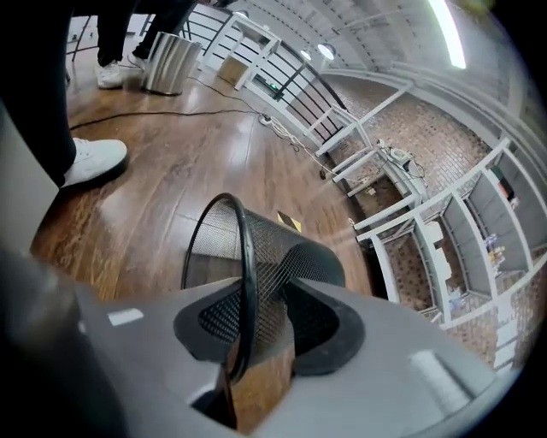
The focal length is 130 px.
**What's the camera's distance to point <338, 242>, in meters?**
I'd estimate 0.755 m.

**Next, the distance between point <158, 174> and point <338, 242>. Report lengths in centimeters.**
roughly 90.2 cm

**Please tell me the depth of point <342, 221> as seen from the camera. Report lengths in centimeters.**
Looks like 101.4 cm.

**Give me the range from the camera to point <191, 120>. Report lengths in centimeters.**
The camera is 39.6 cm from point <191, 120>.

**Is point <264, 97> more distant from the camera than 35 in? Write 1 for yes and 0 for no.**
1

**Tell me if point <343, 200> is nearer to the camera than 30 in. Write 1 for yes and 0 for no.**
0

